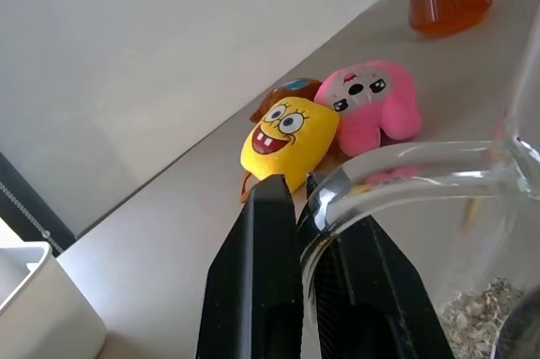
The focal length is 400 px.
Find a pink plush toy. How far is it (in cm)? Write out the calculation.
Pixel: (370, 94)
Edges: (340, 115), (415, 90)
Apparent span = √((415 - 340)² + (115 - 90)²) = 79 px
True span ≈ 6.7 cm
Depth = focal length · true span / apparent span = 400 · 6.7 / 79 = 33.9 cm
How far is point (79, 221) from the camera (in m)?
0.61
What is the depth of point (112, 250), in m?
0.42
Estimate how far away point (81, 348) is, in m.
0.27
